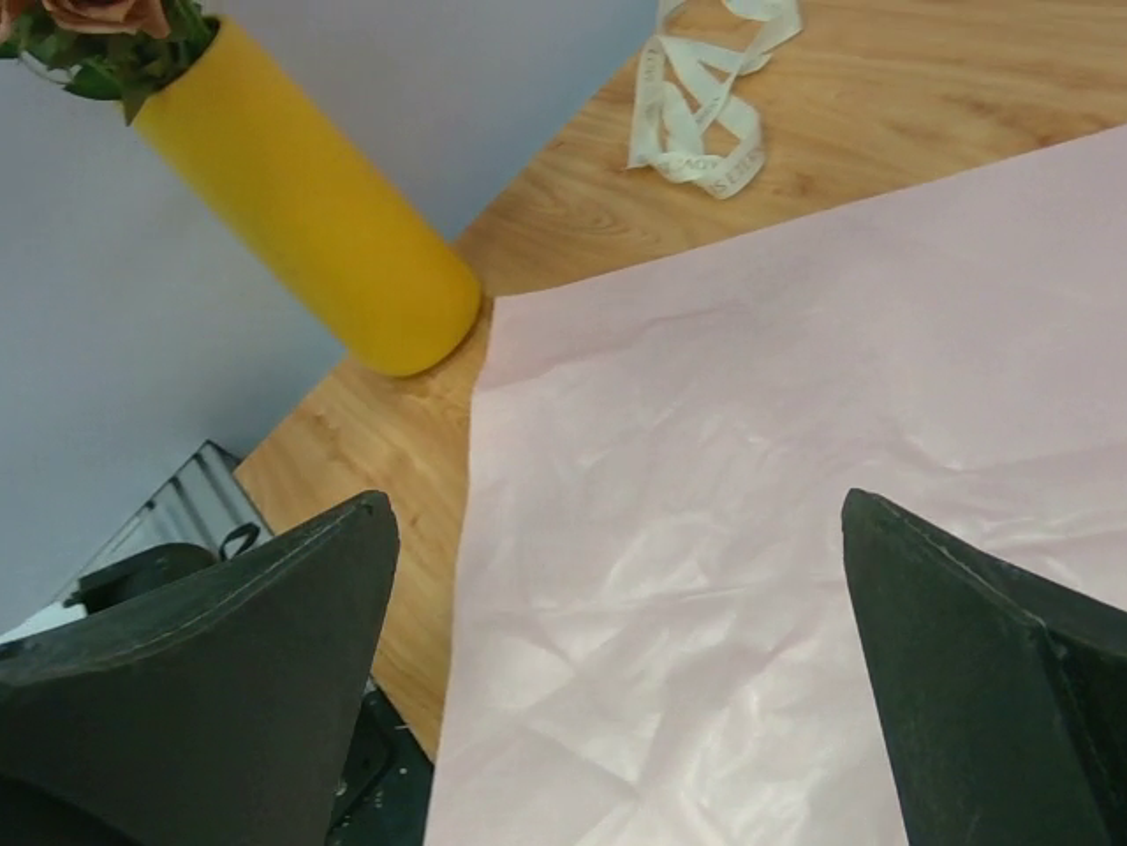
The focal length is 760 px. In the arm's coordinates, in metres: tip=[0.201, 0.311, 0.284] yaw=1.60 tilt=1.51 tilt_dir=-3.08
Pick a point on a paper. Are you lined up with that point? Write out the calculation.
Paper: pixel (1045, 344)
Where the gripper would land, going straight down: (850, 770)
Gap right in the picture: about 0.144 m
Gap up in the picture: about 0.208 m
Picture right, in the arm's axes = (cos(yaw), sin(yaw)) = (cos(1.60), sin(1.60)) = (-0.029, 1.000)
Picture up, in the arm's axes = (-sin(yaw), cos(yaw)) = (-1.000, -0.029)
Move = gap right * picture right + gap up * picture up = 0.144 * (-0.029, 1.000) + 0.208 * (-1.000, -0.029) = (-0.212, 0.138) m
Target = tip + move = (0.201, 0.311) + (-0.212, 0.138) = (-0.011, 0.449) m
Distance to move = sqrt((-0.212)^2 + 0.138^2) = 0.253 m
Lined up (within 0.02 m)? 0.253 >= 0.02, so no
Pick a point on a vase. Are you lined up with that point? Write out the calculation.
Vase: pixel (235, 127)
Where the gripper would land, going straight down: (850, 770)
Gap right in the picture: about -0.267 m
Gap up in the picture: about 0.340 m
Picture right, in the arm's axes = (cos(yaw), sin(yaw)) = (cos(1.60), sin(1.60)) = (-0.029, 1.000)
Picture up, in the arm's axes = (-sin(yaw), cos(yaw)) = (-1.000, -0.029)
Move = gap right * picture right + gap up * picture up = -0.267 * (-0.029, 1.000) + 0.340 * (-1.000, -0.029) = (-0.332, -0.277) m
Target = tip + move = (0.201, 0.311) + (-0.332, -0.277) = (-0.131, 0.034) m
Distance to move = sqrt((-0.332)^2 + (-0.277)^2) = 0.432 m
Lined up (within 0.02 m)? 0.432 >= 0.02, so no
